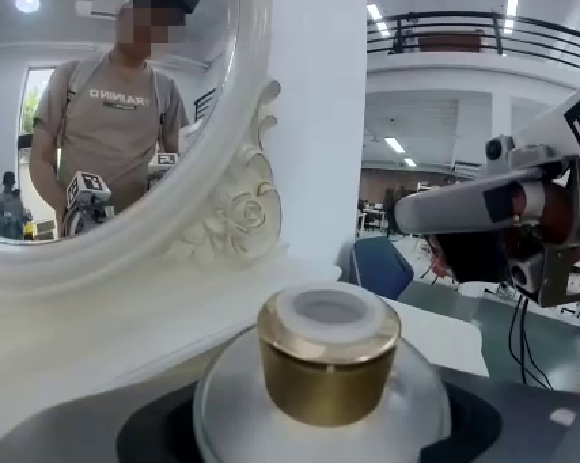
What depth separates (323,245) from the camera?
2.028 ft

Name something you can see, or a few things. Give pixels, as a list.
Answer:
- gold cap (329, 356)

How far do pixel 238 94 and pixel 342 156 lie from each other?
0.452m

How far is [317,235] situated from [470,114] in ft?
11.358

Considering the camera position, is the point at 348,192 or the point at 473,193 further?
the point at 348,192

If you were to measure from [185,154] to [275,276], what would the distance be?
0.727 feet

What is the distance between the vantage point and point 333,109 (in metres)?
0.548

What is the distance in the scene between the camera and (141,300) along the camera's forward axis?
0.713ft

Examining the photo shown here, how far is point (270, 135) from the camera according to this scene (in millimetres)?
357

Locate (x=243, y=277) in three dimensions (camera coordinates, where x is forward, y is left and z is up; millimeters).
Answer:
(320, 75, -72)

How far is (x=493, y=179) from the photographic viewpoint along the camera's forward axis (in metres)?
0.088

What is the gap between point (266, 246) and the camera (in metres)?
0.376

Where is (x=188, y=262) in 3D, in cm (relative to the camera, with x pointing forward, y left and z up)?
(26.9, 14.1, -3.9)

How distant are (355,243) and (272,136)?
527 millimetres

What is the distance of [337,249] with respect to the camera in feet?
2.375

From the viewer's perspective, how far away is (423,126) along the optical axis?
3203mm

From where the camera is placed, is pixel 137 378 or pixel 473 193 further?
pixel 137 378

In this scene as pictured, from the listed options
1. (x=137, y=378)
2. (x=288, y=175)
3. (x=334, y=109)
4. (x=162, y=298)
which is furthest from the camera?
(x=334, y=109)
